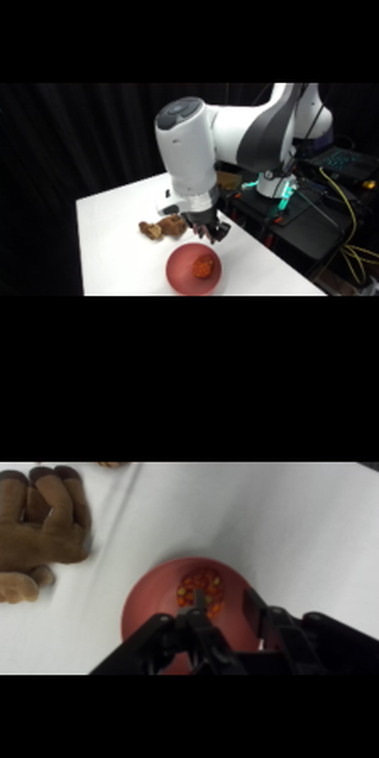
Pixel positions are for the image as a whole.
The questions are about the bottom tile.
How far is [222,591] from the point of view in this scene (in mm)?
285

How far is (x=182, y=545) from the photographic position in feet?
0.972

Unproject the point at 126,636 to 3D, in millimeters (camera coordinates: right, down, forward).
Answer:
(-76, 82, 246)

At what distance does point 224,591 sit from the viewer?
28.6 cm

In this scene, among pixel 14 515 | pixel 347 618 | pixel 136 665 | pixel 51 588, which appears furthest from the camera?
pixel 347 618

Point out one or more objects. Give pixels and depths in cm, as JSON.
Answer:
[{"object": "toy", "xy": [42, 527], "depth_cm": 23.8}]

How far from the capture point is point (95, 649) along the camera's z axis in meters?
0.304

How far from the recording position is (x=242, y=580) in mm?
245

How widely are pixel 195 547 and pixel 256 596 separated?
163mm

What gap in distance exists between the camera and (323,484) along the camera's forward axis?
11.65 inches

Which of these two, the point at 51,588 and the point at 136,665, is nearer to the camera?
the point at 136,665

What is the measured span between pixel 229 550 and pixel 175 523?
0.288 ft

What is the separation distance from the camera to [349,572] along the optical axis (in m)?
0.310

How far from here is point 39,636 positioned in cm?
29.8

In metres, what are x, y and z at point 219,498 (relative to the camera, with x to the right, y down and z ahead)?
(0.042, -0.100, 0.292)

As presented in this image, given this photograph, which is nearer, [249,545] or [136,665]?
[136,665]

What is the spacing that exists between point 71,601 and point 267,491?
1.064ft

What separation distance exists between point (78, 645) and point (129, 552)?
15.7 cm
